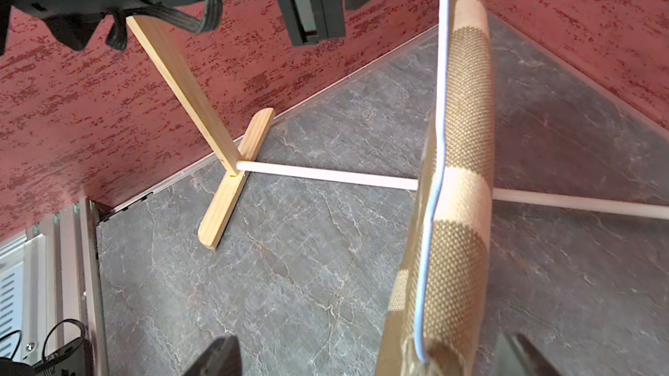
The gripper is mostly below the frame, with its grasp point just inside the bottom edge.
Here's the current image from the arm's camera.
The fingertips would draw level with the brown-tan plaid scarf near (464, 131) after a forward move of 12.3 cm.
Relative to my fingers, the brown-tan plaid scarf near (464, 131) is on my right.
